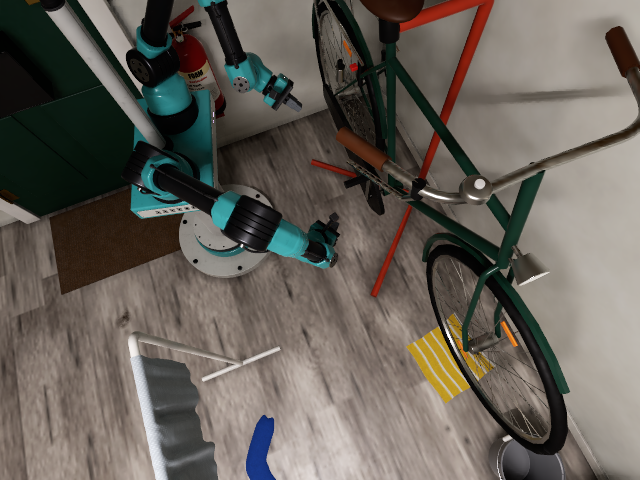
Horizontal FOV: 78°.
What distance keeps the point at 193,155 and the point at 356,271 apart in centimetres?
104.1

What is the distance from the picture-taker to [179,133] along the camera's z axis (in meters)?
1.458

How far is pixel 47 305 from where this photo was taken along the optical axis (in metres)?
2.115

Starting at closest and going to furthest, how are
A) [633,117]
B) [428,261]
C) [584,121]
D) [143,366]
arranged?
[143,366]
[633,117]
[584,121]
[428,261]

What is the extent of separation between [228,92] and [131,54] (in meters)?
0.809

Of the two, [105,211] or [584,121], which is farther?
[105,211]

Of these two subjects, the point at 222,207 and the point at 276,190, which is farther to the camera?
the point at 276,190

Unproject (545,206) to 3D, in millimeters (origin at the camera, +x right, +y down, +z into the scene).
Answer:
(786, -117, 1386)

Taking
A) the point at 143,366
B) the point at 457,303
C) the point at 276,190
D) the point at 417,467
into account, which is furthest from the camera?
the point at 276,190

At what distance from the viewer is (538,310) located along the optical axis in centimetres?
167.7

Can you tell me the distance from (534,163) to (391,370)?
4.674 ft

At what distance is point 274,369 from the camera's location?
6.359ft

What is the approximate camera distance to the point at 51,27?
4.687ft

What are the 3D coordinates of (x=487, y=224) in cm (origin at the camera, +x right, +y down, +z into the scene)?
(76.5, -7.1, 181.5)

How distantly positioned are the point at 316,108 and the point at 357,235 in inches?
33.70

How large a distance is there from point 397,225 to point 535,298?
769 mm

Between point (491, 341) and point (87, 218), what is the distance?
2.182 meters

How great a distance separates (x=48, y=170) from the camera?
2003 millimetres

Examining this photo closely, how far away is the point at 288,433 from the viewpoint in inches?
72.24

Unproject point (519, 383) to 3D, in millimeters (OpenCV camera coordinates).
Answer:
(933, 671, 1857)

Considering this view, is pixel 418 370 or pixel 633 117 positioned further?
pixel 418 370

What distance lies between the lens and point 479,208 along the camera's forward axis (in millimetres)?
1831

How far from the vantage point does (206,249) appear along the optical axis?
2073 millimetres
